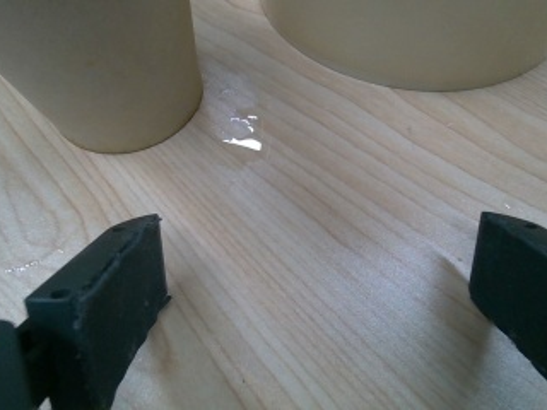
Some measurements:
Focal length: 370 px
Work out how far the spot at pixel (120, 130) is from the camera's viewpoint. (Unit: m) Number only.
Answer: 0.114
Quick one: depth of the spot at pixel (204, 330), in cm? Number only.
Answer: 9.7
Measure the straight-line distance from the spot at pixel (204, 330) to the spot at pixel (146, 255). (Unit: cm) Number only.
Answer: 2.9
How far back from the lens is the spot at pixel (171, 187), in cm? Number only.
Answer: 11.8
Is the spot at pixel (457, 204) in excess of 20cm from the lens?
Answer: no
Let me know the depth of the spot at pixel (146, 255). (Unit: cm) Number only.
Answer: 8.0
